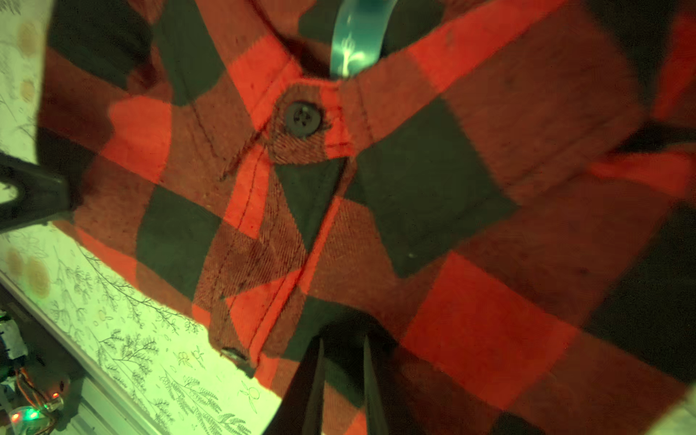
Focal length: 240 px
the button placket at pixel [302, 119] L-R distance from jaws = Left 1.3 centimetres.
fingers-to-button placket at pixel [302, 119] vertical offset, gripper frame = Up 7.7 centimetres.
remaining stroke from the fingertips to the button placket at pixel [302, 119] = 2.5 centimetres.
